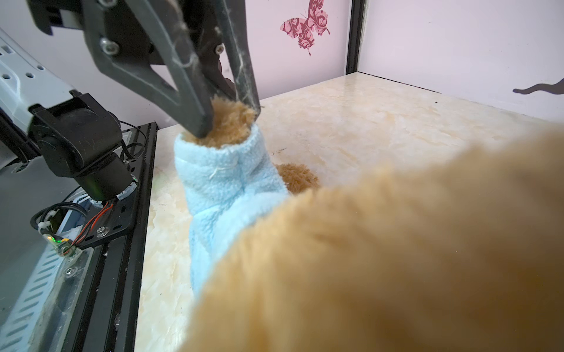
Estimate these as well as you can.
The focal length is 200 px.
> How far am I from the blue sleeve at (232, 180), measured at the fingertips?
roughly 1.9 inches
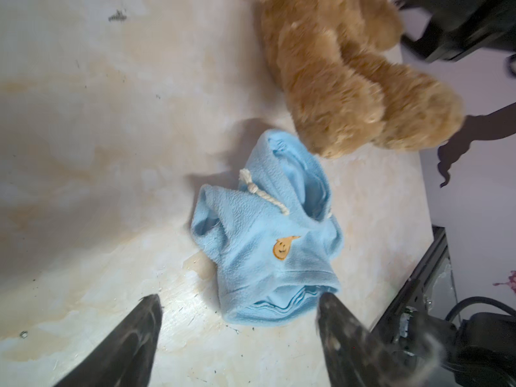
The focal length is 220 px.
> How far am I from the cream drawstring at (245, 175), measured at the fingertips?
roughly 4.3 inches
